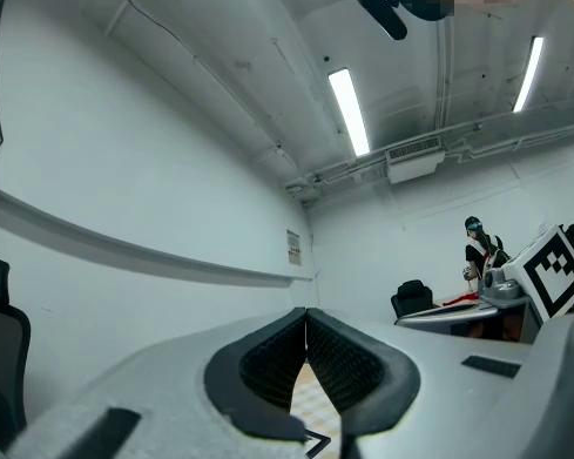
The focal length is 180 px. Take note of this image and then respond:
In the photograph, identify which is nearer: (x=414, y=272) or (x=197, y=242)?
(x=197, y=242)

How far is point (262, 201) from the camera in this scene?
2.300 meters

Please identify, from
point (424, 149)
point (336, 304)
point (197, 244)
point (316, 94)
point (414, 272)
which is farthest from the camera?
point (336, 304)

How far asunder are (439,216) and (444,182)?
0.633 meters

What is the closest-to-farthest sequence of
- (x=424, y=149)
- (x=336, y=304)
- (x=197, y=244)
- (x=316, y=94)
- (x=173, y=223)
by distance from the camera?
(x=173, y=223)
(x=197, y=244)
(x=316, y=94)
(x=424, y=149)
(x=336, y=304)

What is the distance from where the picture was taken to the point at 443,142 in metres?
1.978

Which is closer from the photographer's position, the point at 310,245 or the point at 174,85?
the point at 174,85

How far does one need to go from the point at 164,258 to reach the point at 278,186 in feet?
6.314

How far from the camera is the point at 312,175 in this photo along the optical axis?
260.8 centimetres

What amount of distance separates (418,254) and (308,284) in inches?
72.80

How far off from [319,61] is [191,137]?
59.22 inches

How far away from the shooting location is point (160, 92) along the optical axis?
1.206 meters

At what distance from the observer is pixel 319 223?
325.8 centimetres

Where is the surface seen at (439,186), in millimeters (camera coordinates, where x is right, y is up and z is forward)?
(2558, 719, 2321)

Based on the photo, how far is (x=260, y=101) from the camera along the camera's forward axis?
5.666 feet

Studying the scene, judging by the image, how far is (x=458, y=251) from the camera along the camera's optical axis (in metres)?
2.018

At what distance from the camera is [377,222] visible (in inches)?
108.05

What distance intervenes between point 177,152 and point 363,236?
9.154 ft

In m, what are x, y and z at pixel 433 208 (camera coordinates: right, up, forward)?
(2.376, 0.327, 2.324)

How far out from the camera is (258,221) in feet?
7.039

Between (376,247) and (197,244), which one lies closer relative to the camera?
(197,244)

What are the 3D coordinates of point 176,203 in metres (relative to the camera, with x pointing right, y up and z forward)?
(-0.884, 0.198, 1.306)

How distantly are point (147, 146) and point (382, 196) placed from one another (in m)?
3.209
